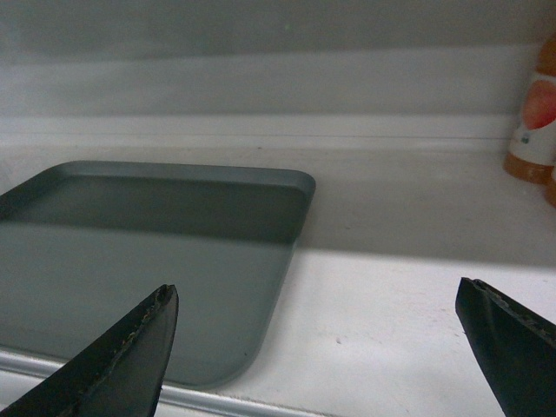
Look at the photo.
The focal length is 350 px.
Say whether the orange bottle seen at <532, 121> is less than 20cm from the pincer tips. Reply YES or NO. NO
